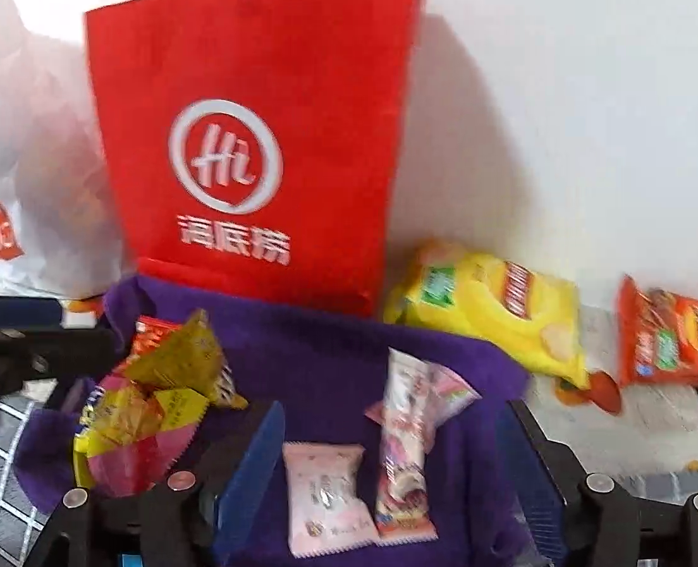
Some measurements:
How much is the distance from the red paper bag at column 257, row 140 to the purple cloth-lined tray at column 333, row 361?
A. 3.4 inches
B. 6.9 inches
B

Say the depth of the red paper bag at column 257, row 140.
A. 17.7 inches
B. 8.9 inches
B

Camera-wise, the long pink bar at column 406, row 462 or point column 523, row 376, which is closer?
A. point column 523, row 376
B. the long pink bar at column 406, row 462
B

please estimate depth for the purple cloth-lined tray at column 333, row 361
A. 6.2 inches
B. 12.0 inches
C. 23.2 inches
B

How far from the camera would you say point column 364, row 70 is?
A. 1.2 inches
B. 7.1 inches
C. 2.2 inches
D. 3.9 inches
B

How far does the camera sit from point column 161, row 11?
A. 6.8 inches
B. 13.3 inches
A

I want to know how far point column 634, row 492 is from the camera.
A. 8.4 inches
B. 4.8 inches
A

